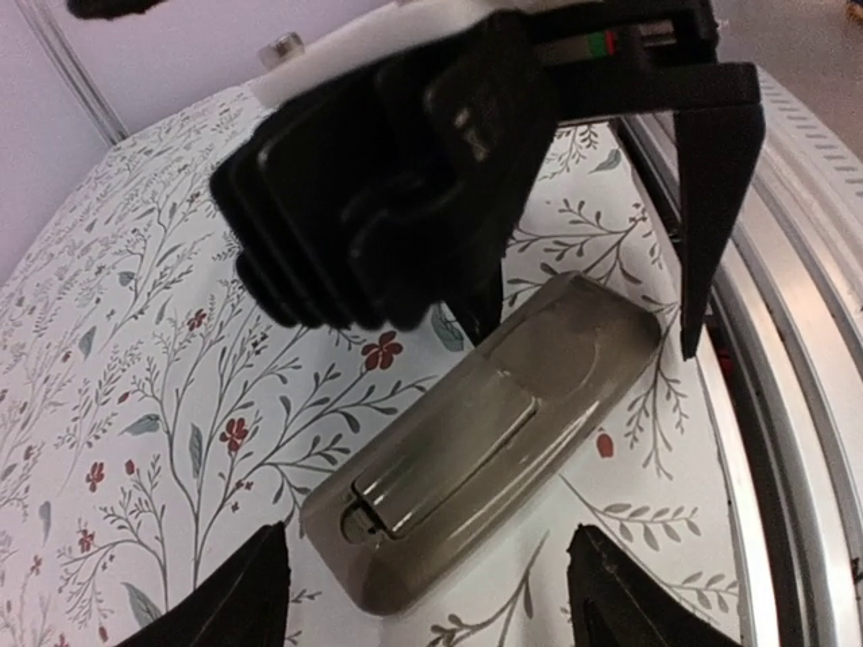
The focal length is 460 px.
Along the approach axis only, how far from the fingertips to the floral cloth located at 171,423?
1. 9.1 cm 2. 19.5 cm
1.
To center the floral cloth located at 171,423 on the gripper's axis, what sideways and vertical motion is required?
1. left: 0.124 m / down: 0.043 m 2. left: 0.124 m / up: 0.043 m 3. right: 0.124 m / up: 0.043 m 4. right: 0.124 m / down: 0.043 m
1.
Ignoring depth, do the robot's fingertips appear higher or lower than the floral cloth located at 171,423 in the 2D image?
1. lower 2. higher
1.
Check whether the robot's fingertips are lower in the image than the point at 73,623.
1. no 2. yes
1.
